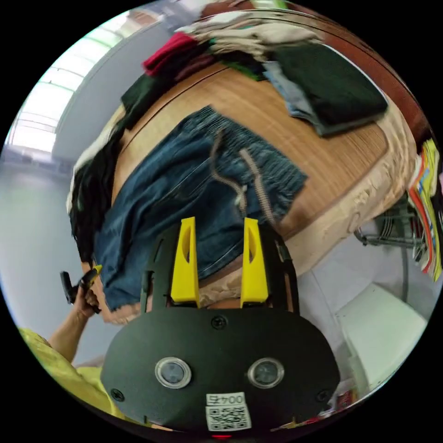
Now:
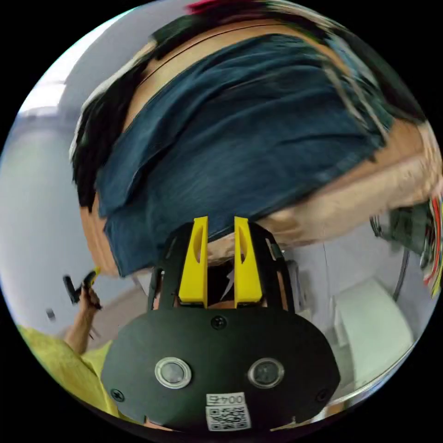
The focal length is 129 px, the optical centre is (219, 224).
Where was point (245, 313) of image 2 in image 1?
on the gripper
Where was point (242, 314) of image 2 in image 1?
on the gripper
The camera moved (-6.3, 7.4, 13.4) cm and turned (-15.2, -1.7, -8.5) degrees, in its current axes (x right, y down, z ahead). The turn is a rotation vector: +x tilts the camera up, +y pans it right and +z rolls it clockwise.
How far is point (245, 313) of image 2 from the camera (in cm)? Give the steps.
Same point in image 1: it moves with the camera, so can't triangulate
Depth ≈ 4.7 cm
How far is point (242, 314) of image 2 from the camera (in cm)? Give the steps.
Same point in image 1: it moves with the camera, so can't triangulate
Depth ≈ 4.7 cm
